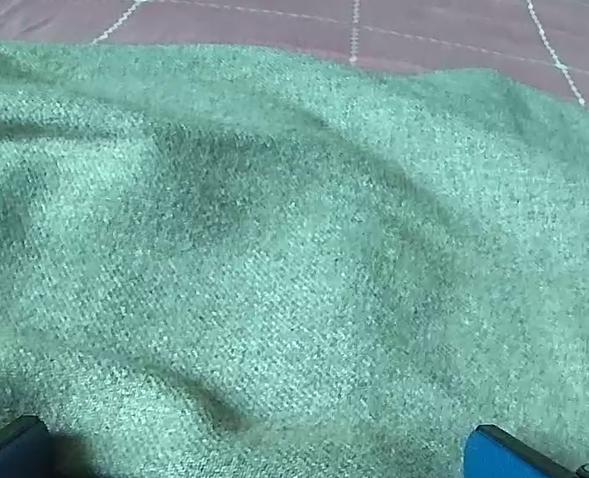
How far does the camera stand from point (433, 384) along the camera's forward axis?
17.2 cm

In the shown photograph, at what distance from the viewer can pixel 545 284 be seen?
0.699ft

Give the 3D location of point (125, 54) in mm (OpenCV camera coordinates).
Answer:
(-79, -89, 285)

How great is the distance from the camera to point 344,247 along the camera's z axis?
211mm

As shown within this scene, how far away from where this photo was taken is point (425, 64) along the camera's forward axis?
1.265 ft

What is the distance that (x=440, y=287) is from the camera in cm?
20.5

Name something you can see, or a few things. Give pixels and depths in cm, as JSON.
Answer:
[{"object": "grey woollen pants", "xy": [262, 270], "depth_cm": 19.7}]

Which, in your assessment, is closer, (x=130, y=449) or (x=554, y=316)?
(x=130, y=449)

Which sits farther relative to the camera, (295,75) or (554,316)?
(295,75)

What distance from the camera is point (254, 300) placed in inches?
7.38

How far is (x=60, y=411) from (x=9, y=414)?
1.3cm

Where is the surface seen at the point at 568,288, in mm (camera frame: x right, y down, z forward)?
(98, 16, 212)

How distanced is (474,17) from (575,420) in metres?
0.381

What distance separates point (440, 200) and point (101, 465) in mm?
167

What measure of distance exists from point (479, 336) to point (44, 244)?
140 millimetres

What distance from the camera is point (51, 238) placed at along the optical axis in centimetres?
19.3

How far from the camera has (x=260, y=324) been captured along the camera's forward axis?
18.1 cm

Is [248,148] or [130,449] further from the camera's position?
[248,148]
